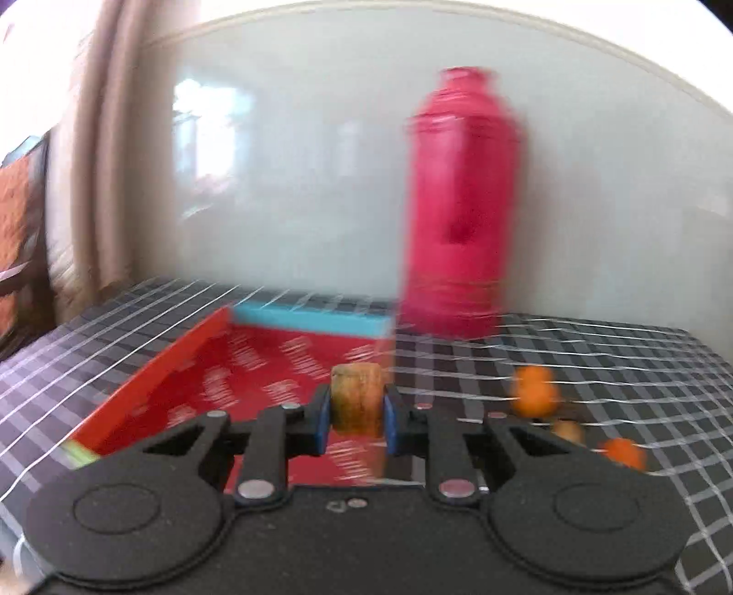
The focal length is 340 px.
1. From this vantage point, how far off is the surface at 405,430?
9.7 centimeters
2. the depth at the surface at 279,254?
58.2 centimeters
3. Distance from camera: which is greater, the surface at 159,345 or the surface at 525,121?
the surface at 525,121
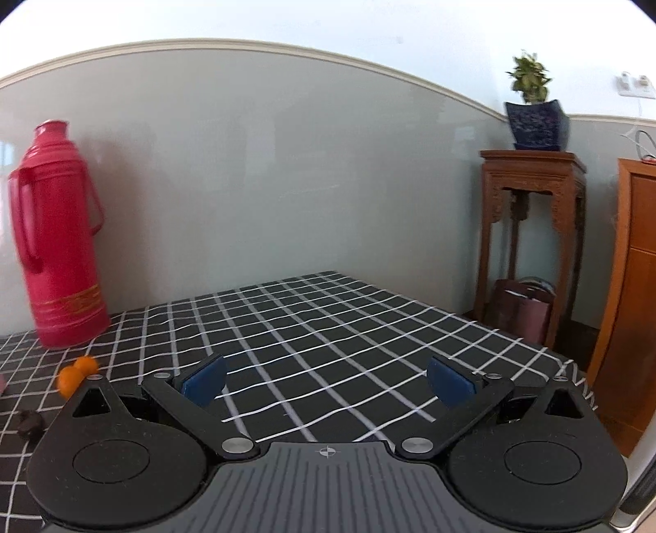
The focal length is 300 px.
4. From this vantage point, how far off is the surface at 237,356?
35.1 centimeters
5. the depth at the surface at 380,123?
71.9 centimeters
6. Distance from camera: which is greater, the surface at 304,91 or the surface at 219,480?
the surface at 304,91
